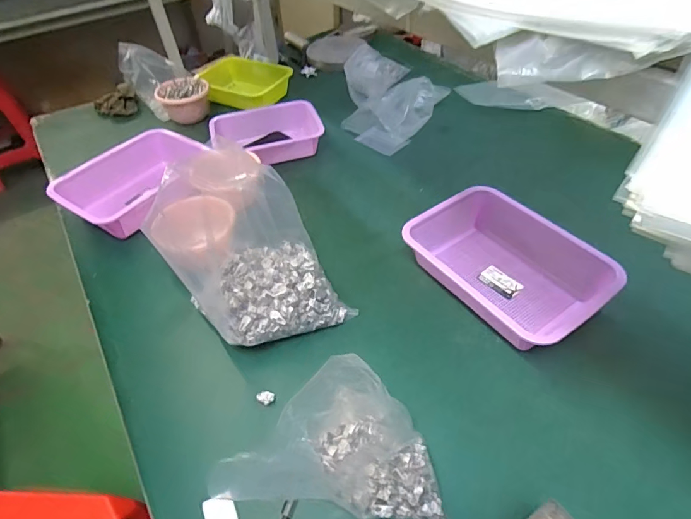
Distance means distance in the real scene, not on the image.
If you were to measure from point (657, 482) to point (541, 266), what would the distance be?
13.29 inches

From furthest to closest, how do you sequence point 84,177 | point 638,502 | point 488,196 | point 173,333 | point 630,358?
point 84,177, point 488,196, point 173,333, point 630,358, point 638,502

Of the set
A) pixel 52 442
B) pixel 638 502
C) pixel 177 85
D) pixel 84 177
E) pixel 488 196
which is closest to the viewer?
pixel 638 502

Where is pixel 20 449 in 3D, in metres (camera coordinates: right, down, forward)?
(-1.087, 0.633, 1.389)

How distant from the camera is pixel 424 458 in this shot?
51.4 centimetres

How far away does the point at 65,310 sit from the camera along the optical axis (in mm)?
1724

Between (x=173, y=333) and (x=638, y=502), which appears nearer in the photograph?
(x=638, y=502)

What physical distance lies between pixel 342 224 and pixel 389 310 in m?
0.225

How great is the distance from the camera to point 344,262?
778mm

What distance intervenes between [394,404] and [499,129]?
0.811 meters

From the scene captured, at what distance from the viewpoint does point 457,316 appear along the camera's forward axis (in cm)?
69.1

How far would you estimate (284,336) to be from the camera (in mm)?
642

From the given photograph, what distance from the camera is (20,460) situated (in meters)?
1.383

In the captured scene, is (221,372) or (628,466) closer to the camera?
(628,466)

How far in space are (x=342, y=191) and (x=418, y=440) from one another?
56.1cm

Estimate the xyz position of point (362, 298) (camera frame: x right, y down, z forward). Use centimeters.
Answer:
(3.0, 6.8, 73.4)

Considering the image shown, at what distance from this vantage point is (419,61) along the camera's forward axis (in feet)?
4.513

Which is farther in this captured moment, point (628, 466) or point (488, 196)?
point (488, 196)

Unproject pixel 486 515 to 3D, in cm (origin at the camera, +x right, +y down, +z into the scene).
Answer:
(16.3, 29.7, 49.6)

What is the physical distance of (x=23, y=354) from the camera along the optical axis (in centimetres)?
150.0

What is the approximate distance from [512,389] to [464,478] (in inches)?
5.64

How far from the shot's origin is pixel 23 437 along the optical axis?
1.412 m

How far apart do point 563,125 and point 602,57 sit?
85.5 centimetres
